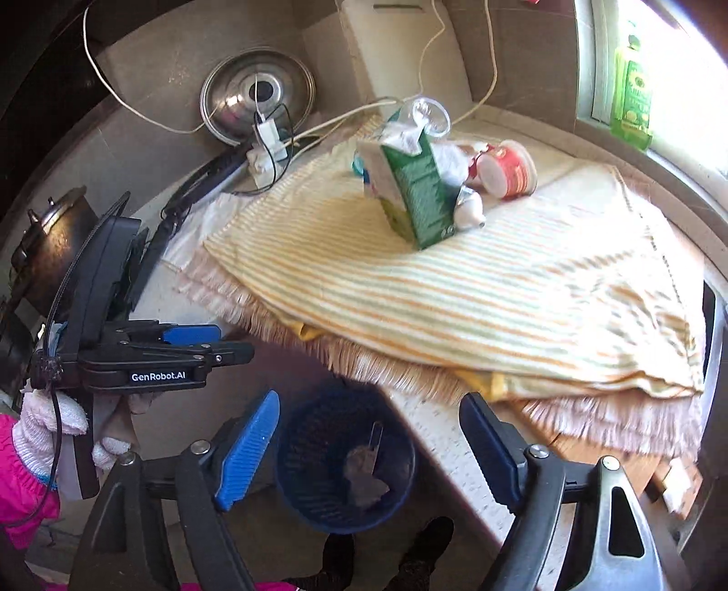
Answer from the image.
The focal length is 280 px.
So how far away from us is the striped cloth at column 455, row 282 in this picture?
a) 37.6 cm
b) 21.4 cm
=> b) 21.4 cm
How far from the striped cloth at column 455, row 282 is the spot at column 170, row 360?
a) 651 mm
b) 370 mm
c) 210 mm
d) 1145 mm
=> c) 210 mm
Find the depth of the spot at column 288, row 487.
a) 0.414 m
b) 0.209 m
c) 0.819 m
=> a) 0.414 m
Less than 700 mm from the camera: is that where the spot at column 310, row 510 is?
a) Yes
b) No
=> a) Yes
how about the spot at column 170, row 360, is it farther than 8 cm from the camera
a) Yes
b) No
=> a) Yes
